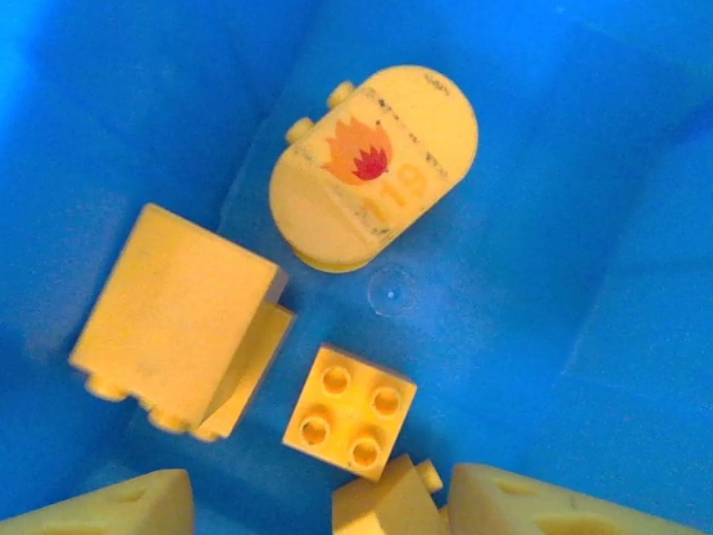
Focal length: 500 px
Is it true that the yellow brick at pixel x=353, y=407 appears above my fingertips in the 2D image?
yes
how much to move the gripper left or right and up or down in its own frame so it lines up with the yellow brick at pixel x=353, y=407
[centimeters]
right: 1.0 cm, down: 2.1 cm
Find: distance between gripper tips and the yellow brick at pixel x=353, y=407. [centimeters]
5.8 cm
